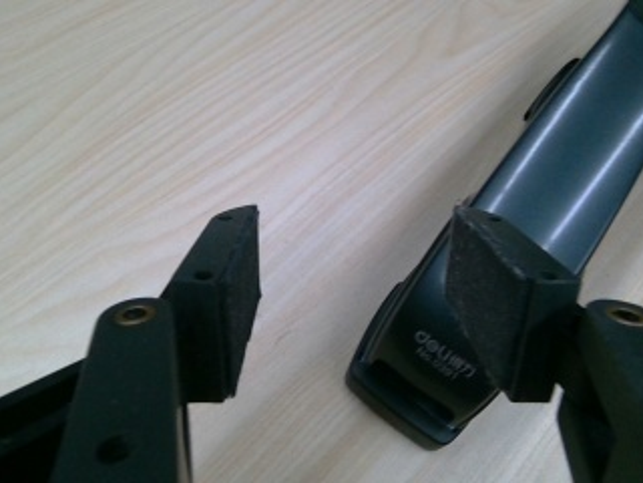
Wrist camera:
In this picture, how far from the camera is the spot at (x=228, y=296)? Close to 8 centimetres.
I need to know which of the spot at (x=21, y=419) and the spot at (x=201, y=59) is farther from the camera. The spot at (x=201, y=59).
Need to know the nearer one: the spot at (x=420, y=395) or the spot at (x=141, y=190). The spot at (x=420, y=395), I think.
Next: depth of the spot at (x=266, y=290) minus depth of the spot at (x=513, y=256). By about 11 centimetres.
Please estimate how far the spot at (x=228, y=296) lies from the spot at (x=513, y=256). Estimated: 5 centimetres.
